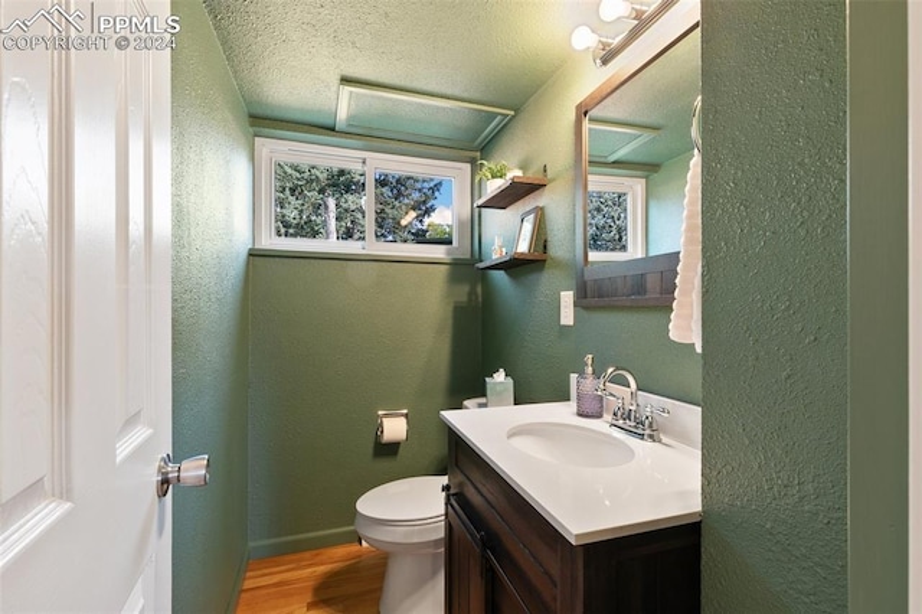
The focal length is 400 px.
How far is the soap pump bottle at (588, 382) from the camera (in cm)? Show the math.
Edge pixels: (590, 354), (589, 418)
True size ≈ 20.3 cm
Size in the image = √((590 − 589)² + (418 − 354)²) = 64 px
Depth = focal length × true size / size in the image = 400 × 20.3 / 64 = 126.9 cm
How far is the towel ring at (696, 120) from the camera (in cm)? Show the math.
Edge pixels: (697, 96), (696, 151)
True size ≈ 11.8 cm
Size in the image = √((697 − 696)² + (151 − 96)²) = 55 px
Depth = focal length × true size / size in the image = 400 × 11.8 / 55 = 85.8 cm
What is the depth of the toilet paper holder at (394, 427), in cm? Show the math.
Edge pixels: (392, 410), (392, 444)
True size ≈ 18.1 cm
Size in the image = 444 − 410 = 34 px
Depth = focal length × true size / size in the image = 400 × 18.1 / 34 = 212.9 cm
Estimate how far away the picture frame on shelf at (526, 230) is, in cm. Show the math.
Edge pixels: (533, 207), (525, 253)
True size ≈ 20.4 cm
Size in the image = √((533 − 525)² + (253 − 207)²) = 47 px
Depth = focal length × true size / size in the image = 400 × 20.4 / 47 = 173.6 cm
